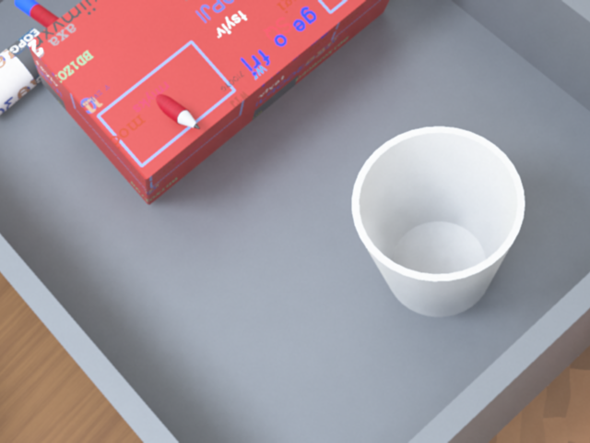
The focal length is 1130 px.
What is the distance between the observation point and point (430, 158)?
54.2 centimetres

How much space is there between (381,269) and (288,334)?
72mm

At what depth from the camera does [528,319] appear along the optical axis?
1.843ft

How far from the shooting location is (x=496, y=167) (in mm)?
523

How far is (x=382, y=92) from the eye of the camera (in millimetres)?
627

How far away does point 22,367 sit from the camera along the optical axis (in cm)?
58.5

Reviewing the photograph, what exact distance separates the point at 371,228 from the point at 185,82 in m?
0.119

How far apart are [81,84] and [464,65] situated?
213 millimetres

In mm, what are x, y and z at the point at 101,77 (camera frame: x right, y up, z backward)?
(-95, 71, -559)

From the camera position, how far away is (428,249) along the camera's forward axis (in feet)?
1.902

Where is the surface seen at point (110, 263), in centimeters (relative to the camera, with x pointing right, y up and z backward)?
(-9.9, -2.2, -60.3)

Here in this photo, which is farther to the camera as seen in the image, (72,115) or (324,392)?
(72,115)

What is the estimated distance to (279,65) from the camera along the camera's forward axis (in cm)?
57.0

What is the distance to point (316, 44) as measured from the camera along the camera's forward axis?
0.584 m

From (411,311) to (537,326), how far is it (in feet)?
0.319

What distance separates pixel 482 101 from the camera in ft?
2.025

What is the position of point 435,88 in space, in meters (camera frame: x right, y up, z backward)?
(0.078, 0.074, -0.625)

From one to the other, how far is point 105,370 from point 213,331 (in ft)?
0.295

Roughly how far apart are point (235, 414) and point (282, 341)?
0.143ft
